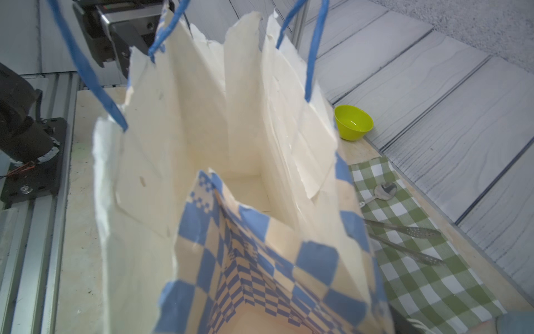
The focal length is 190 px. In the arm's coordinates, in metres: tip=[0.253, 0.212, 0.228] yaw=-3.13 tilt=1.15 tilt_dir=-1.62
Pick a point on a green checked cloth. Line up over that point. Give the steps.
Green checked cloth: at (442, 296)
Spot straight below the gripper: (241, 319)
Error right in the picture ≈ 0.317 m
Error up in the picture ≈ 0.034 m
Picture right, in the arm's axes = (cos(yaw), sin(yaw)) = (cos(-3.13), sin(-3.13)) = (-1.000, -0.012)
Picture up, in the arm's axes = (-sin(yaw), cos(yaw)) = (0.012, -1.000)
Move = error right * picture right + error up * picture up = 0.317 * (-1.000, -0.012) + 0.034 * (0.012, -1.000) = (-0.317, -0.038) m
New position = tip + move = (0.253, 0.212) + (-0.317, -0.038) = (-0.064, 0.174) m
Length of the move = sqrt((-0.317)^2 + (-0.038)^2) = 0.319 m
Lined up before moving (within 0.02 m)? 0.319 >= 0.02, so no
